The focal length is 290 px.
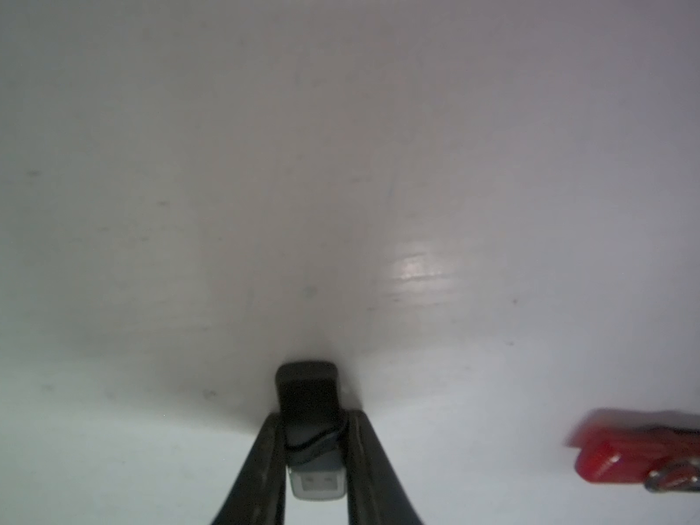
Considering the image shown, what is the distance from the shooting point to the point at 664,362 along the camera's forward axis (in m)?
0.086

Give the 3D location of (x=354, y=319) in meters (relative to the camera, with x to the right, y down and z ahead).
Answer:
(0.001, 0.013, 0.071)

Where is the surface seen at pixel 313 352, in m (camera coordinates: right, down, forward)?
(-0.010, 0.022, 0.075)

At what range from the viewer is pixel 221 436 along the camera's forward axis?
8.8 centimetres

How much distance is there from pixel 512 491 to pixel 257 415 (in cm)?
10.0

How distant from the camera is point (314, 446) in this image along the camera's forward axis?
83mm

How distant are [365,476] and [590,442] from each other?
0.080 meters

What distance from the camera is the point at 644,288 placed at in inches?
2.86

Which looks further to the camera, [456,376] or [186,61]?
[456,376]

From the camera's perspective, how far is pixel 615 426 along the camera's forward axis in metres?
0.100

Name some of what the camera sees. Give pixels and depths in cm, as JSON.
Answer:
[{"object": "black usb flash drive", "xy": [306, 386], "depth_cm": 7.5}]

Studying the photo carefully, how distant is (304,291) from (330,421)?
0.124 ft

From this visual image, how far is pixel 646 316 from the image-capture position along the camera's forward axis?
3.04 inches

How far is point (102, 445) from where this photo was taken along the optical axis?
0.085 meters

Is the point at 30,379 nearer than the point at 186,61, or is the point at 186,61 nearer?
the point at 186,61

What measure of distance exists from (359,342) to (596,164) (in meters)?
0.057

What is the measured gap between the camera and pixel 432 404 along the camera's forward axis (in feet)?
0.290

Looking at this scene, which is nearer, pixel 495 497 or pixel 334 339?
pixel 334 339
